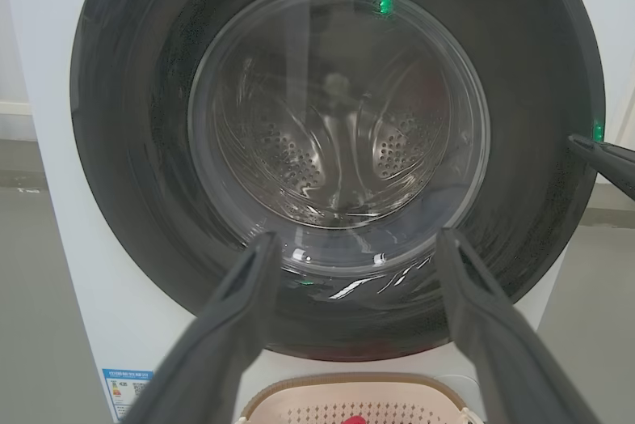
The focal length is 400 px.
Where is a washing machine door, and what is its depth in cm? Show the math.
Location: (128, 133)
Edges: (73, 125), (599, 125)
Size in pixels = 599 - 73 = 526 px
Actual size ≈ 46.6 cm
Distance from the camera = focal length * actual size / size in pixels = 400 * 46.6 / 526 = 35.4 cm
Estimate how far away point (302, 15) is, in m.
0.362
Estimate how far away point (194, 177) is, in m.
0.408
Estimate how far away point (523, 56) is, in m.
0.349
